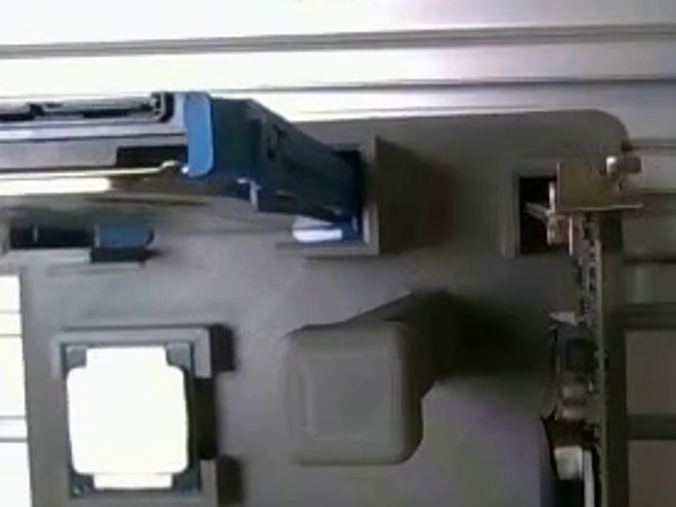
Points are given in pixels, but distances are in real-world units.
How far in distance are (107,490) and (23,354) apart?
61mm

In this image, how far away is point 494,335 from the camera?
340 millimetres

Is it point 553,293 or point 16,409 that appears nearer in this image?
point 553,293

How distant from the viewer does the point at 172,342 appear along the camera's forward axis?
0.36m

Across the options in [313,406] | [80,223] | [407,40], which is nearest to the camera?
[313,406]

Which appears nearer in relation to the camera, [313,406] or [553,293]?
[313,406]

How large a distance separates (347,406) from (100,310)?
0.19 m

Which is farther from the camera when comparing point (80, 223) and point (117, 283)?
point (117, 283)

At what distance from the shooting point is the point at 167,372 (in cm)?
35.4

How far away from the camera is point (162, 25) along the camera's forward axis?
372mm

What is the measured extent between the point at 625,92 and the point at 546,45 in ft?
0.11

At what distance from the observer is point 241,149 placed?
0.20 meters

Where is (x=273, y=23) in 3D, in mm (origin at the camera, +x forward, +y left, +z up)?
(363, 22, 83)

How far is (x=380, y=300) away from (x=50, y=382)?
0.412ft

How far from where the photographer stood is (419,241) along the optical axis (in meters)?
0.35

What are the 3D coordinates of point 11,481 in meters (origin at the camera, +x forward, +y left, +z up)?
(0.386, 0.121, -0.086)

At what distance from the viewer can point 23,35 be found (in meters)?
0.38

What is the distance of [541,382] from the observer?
0.34 m

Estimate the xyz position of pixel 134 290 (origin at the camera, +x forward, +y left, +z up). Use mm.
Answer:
(370, 72, -14)

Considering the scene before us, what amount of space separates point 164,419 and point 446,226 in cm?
12.0

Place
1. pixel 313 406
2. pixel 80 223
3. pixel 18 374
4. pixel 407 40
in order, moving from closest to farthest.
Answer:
1. pixel 313 406
2. pixel 80 223
3. pixel 407 40
4. pixel 18 374

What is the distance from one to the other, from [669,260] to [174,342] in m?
0.18

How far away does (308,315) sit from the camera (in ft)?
1.17
